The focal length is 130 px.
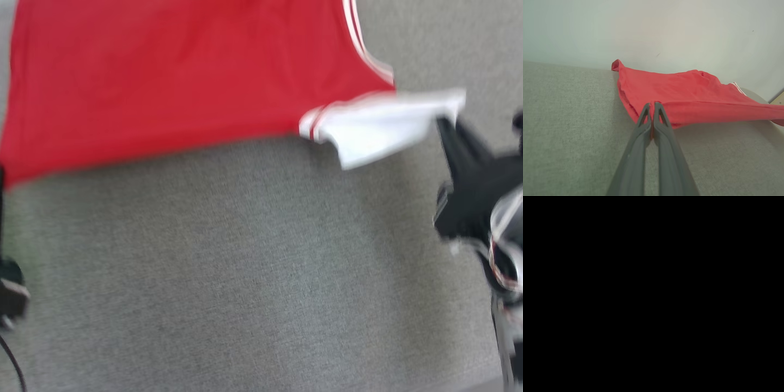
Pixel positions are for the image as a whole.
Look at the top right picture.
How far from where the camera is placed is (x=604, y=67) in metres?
0.424

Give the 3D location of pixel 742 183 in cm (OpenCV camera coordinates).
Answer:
(12.7, 12.1, 17.7)

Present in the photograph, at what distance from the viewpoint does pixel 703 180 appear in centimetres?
15.7

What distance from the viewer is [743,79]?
0.753 m

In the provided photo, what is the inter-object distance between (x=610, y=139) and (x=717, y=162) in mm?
155

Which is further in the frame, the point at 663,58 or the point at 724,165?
the point at 663,58

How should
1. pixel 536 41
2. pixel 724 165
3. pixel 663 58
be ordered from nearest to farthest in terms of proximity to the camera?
pixel 724 165
pixel 536 41
pixel 663 58

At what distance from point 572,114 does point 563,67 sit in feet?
0.416

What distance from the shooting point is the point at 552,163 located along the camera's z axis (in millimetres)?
110

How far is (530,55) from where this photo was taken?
326 mm

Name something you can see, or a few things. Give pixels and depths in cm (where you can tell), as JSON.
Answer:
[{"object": "red cloth", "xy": [693, 100]}, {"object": "pale wall", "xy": [650, 33], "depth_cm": 41.1}]

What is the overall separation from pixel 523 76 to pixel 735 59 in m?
0.745

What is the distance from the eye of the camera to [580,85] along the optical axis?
0.205 meters

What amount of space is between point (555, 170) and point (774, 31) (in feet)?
2.928

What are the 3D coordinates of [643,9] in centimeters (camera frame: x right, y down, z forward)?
(-2.7, -24.1, 36.6)

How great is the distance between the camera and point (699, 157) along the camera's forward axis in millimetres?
183

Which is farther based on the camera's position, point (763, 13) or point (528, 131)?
point (763, 13)

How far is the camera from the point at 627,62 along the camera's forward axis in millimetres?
442
